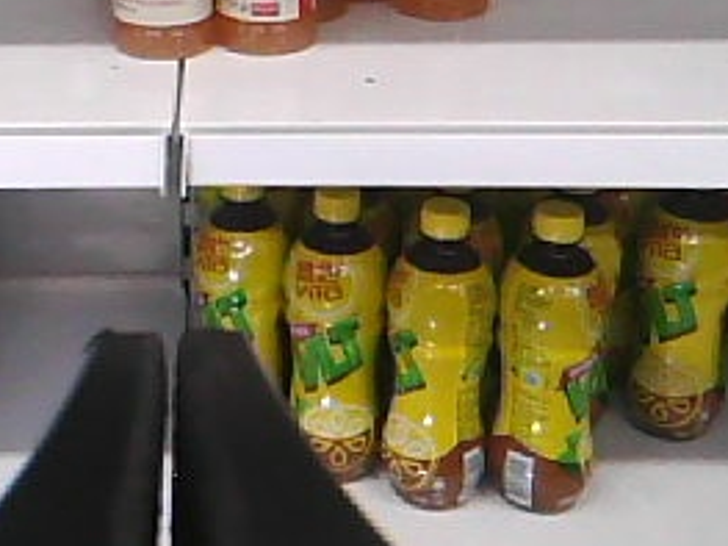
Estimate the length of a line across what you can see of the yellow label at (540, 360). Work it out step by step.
True size: about 5.5 cm
Endpoints: (506, 359), (597, 364)
Size in the image = sqrt((597 - 506)^2 + (364 - 359)^2) = 91 px
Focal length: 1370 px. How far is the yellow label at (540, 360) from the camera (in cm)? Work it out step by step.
Depth = focal length * true size / size in the image = 1370 * 5.5 / 91 = 82.8 cm
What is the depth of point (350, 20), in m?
0.904
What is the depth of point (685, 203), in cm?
90.5
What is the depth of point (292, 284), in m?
0.890
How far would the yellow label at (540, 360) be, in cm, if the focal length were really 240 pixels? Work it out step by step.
Depth = focal length * true size / size in the image = 240 * 5.5 / 91 = 14.5 cm
